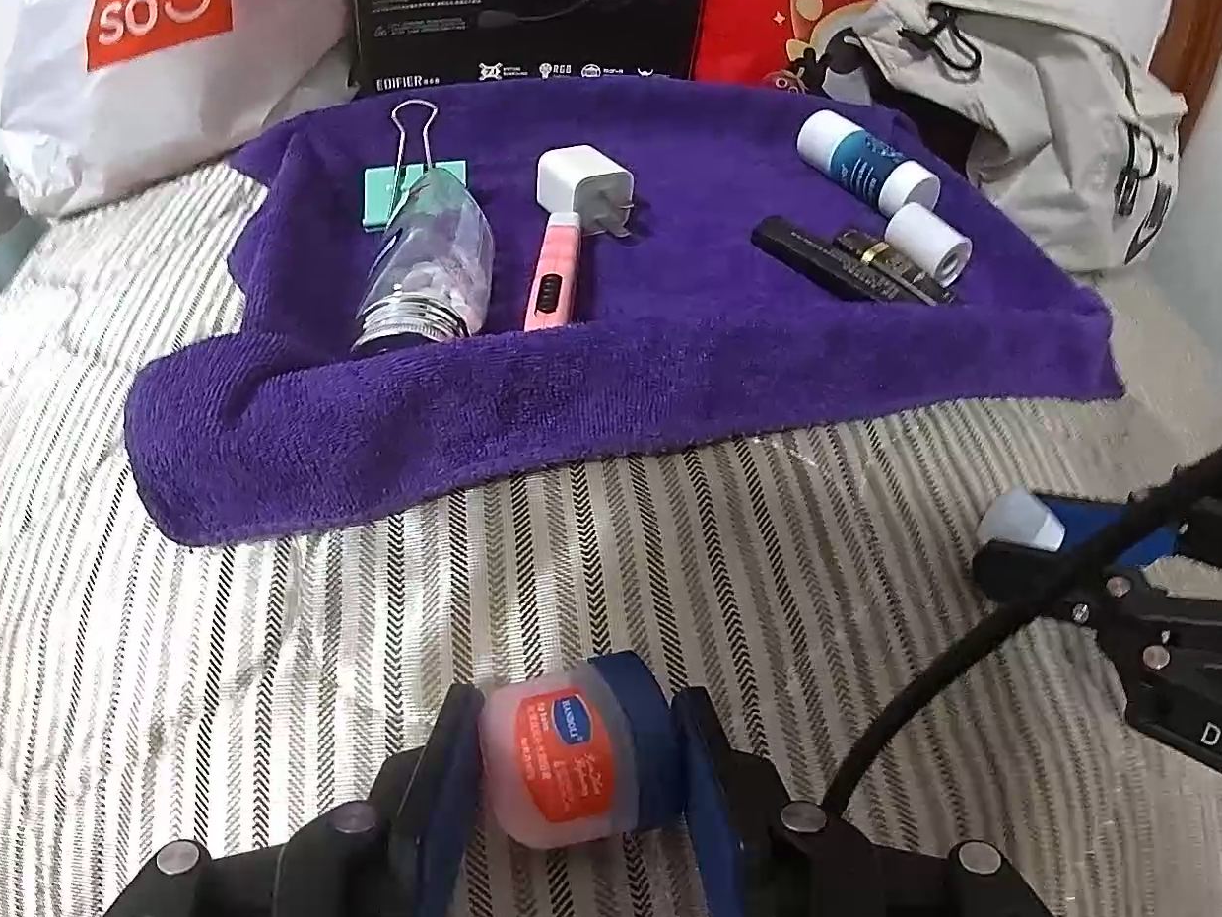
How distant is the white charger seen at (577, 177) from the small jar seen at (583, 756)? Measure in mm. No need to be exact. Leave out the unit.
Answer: 189
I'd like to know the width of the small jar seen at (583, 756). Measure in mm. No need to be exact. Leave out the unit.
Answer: 36
